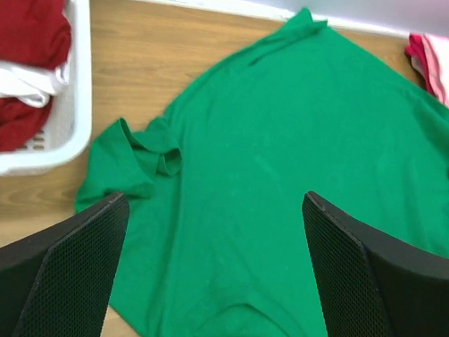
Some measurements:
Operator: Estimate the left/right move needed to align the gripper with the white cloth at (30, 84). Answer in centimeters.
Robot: 19.8cm left
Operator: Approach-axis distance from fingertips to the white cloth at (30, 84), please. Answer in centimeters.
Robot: 20.5cm
